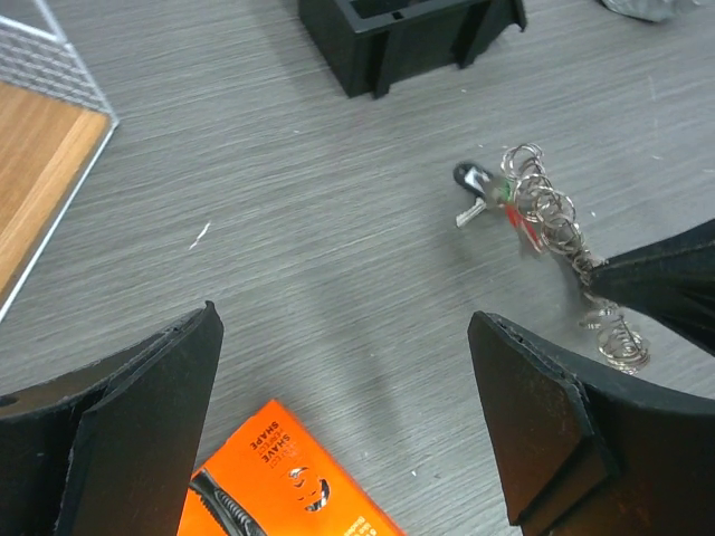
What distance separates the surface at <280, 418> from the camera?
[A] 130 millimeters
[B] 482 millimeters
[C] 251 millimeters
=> [C]
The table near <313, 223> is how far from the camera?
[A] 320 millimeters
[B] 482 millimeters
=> [A]
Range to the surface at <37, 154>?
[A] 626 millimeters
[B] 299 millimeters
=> [B]
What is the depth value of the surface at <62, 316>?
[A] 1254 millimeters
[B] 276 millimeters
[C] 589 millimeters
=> [B]
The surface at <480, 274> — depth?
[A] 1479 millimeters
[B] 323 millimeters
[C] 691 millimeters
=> [B]
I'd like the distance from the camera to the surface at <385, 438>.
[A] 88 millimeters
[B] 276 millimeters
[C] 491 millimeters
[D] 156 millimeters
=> [B]
